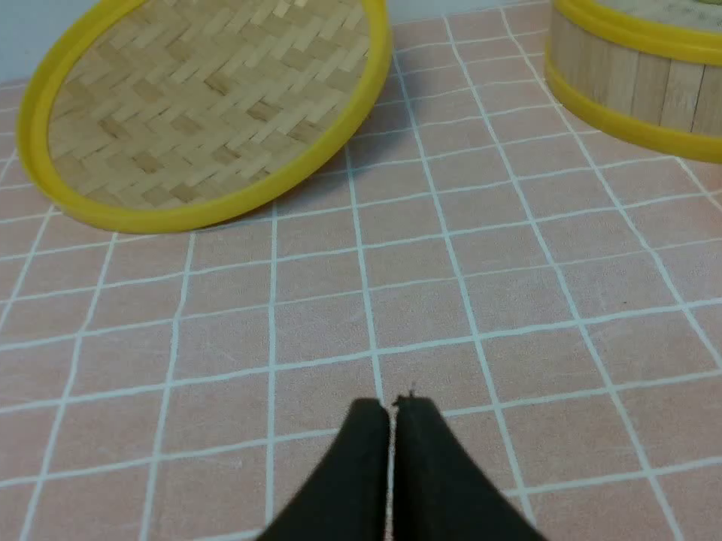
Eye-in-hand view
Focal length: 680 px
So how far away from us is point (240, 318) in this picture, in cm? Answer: Maybe 34.2 centimetres.
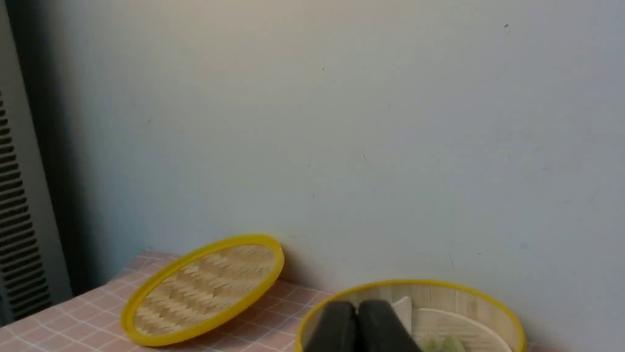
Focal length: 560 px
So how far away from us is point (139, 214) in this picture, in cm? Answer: Maybe 118.0 centimetres.
